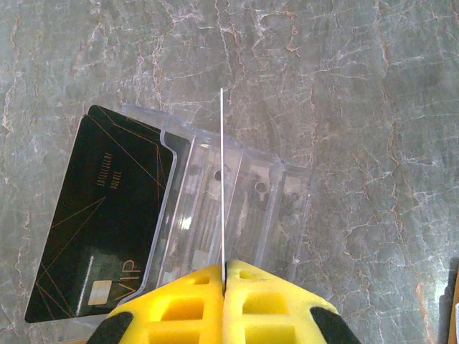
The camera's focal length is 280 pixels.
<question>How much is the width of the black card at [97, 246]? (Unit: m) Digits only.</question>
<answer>0.046</answer>
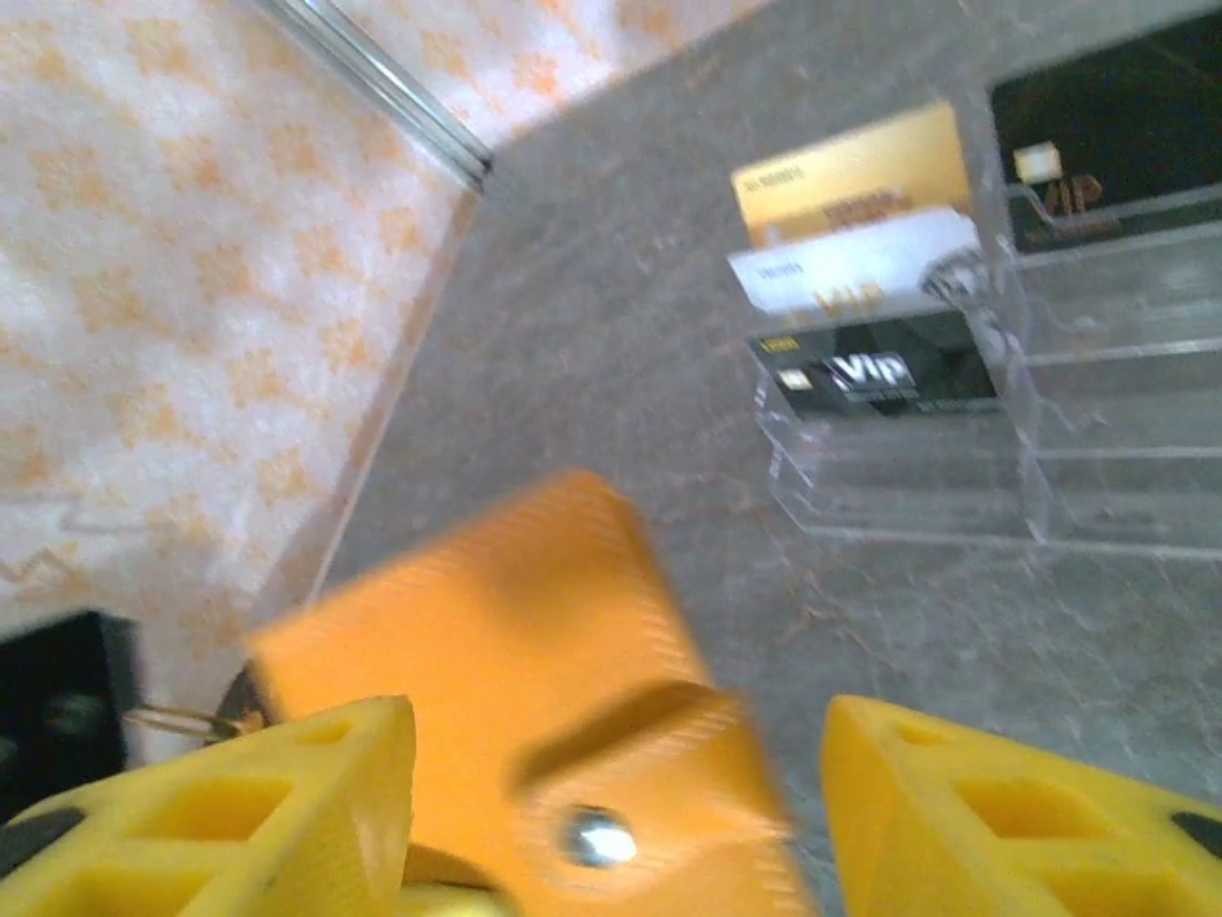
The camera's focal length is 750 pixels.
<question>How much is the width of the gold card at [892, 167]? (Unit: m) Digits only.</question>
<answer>0.031</answer>
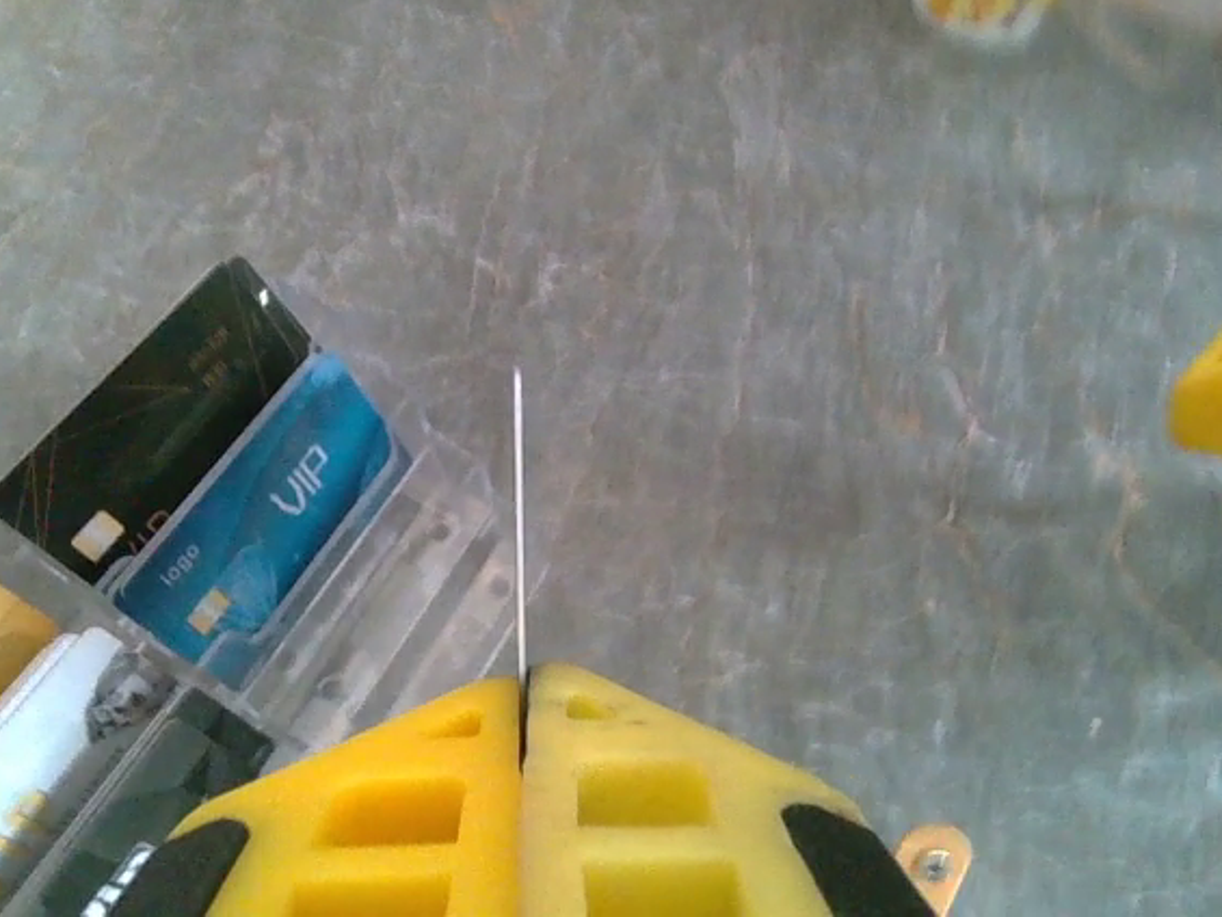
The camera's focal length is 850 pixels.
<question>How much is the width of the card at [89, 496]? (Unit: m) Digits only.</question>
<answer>0.036</answer>
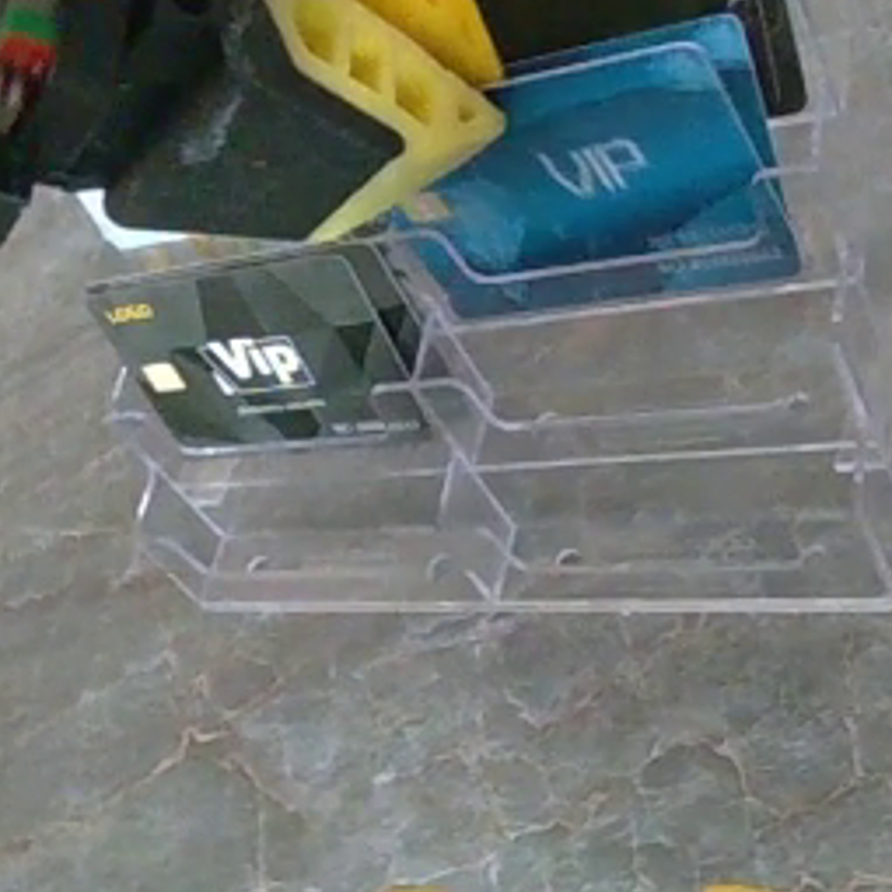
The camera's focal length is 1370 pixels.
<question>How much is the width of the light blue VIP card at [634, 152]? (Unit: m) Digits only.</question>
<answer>0.052</answer>
